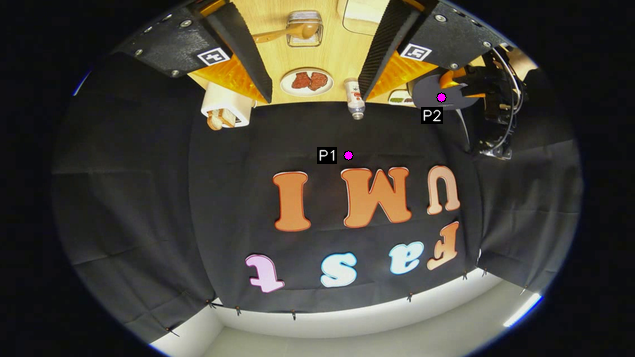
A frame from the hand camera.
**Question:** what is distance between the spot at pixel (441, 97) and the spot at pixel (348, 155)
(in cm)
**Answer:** 53.5

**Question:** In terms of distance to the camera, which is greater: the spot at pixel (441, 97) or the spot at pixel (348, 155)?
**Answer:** spot at pixel (348, 155)

